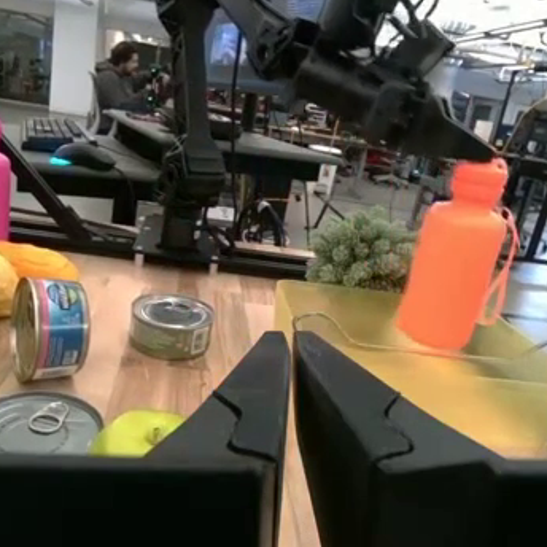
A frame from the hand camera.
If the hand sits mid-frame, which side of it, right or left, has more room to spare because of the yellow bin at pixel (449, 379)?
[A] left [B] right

A

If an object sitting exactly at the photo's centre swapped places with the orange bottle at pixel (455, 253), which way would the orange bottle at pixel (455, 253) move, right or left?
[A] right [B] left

B

